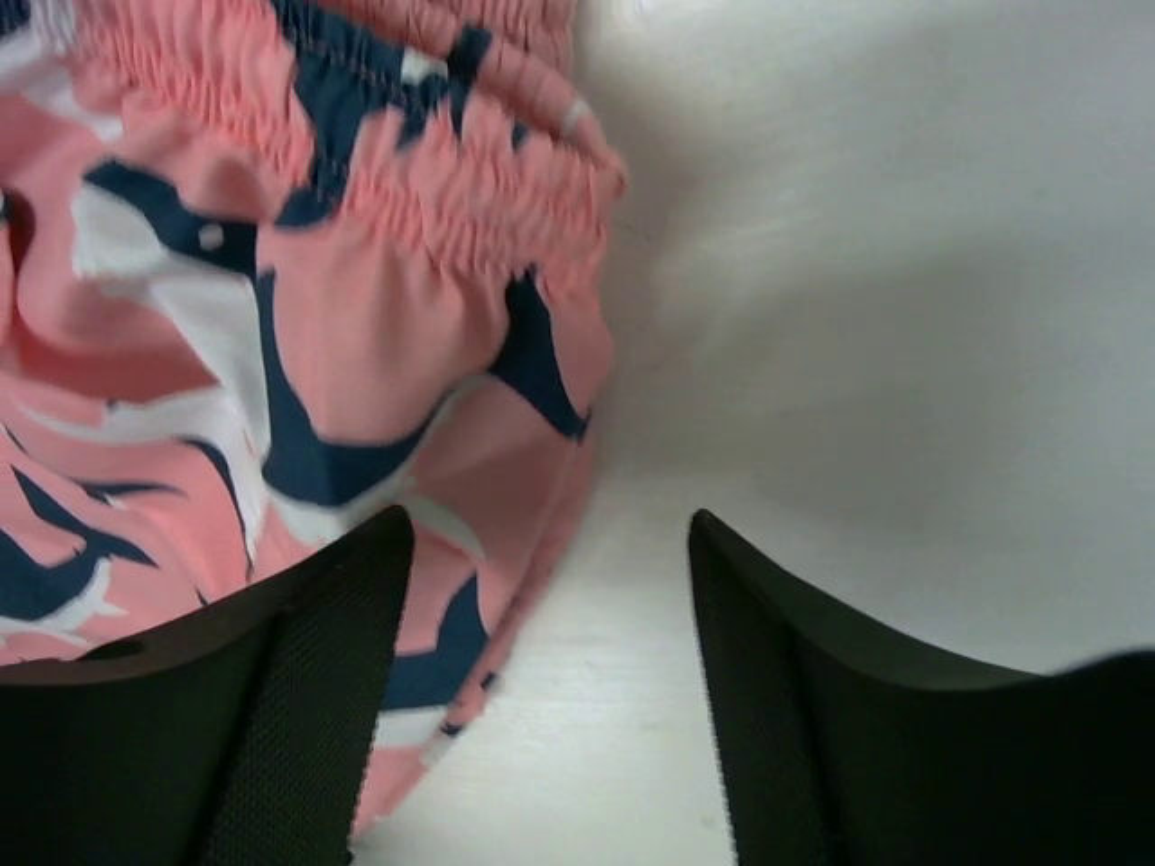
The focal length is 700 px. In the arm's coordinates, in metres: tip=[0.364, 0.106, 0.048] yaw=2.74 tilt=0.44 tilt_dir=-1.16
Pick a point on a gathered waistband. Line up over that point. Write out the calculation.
Gathered waistband: at (406, 121)
Going straight down, the gripper lands at: (598, 441)
Gap right in the picture ≈ -0.032 m
Gap up in the picture ≈ 0.075 m
Picture right, in the arm's axes = (cos(yaw), sin(yaw)) = (cos(2.74), sin(2.74)) = (-0.920, 0.391)
Picture up, in the arm's axes = (-sin(yaw), cos(yaw)) = (-0.391, -0.920)
Move = gap right × picture right + gap up × picture up = -0.032 × (-0.920, 0.391) + 0.075 × (-0.391, -0.920) = (0.000, -0.082) m
Goal = tip + move = (0.364, 0.106) + (0.000, -0.082) = (0.364, 0.024) m
Distance to move = √(0.000² + (-0.082)²) = 0.082 m
Lined up before moving (within 0.02 m)? 0.082 ≥ 0.02, so no
